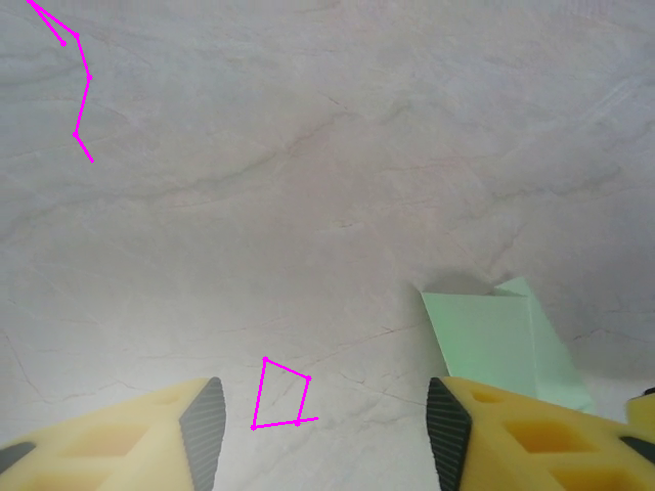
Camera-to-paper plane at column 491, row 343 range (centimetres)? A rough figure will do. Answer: ~28 cm.
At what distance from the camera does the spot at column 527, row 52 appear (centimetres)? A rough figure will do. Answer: ~42 cm.
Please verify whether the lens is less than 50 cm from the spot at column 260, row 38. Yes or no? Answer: Yes.
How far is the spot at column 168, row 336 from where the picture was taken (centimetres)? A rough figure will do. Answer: ~24 cm.
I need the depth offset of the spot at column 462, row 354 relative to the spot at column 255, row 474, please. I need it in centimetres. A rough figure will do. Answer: ~5 cm.
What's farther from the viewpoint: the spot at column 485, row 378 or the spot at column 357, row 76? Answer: The spot at column 357, row 76.
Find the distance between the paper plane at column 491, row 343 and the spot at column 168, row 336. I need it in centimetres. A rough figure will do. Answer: ~21 cm.
